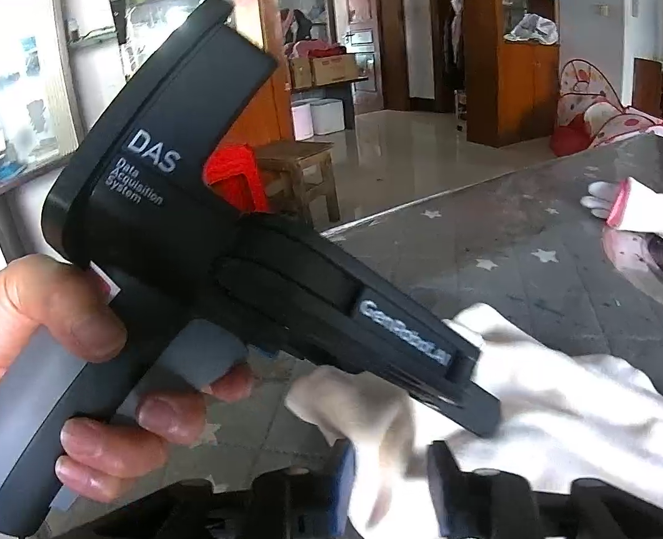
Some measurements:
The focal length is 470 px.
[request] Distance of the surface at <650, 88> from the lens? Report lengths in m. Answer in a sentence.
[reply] It's roughly 2.98 m from the lens.
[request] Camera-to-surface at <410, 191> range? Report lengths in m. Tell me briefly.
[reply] Somewhere near 2.58 m.
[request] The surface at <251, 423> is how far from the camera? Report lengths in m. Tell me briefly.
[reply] 0.25 m or so.
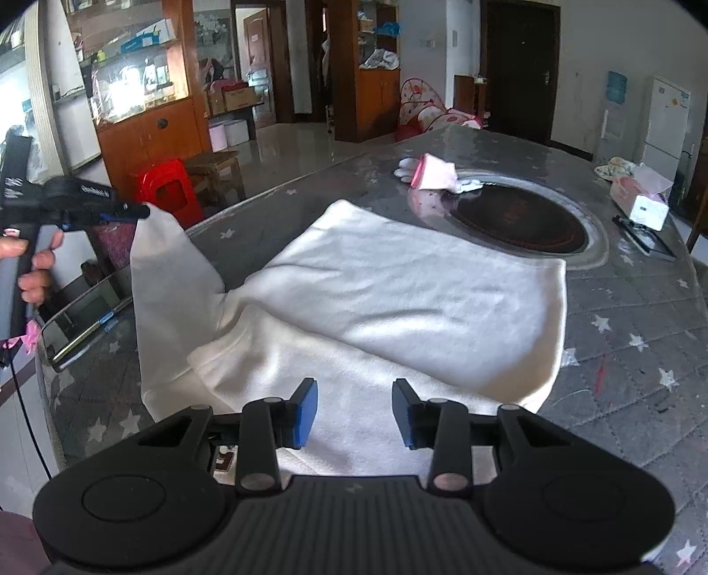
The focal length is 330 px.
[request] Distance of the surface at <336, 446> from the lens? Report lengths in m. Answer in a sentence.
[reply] It's roughly 0.18 m from the lens.
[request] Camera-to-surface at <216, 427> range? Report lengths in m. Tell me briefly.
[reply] Somewhere near 0.08 m.
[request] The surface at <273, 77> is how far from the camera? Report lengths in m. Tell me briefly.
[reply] 3.90 m or so.
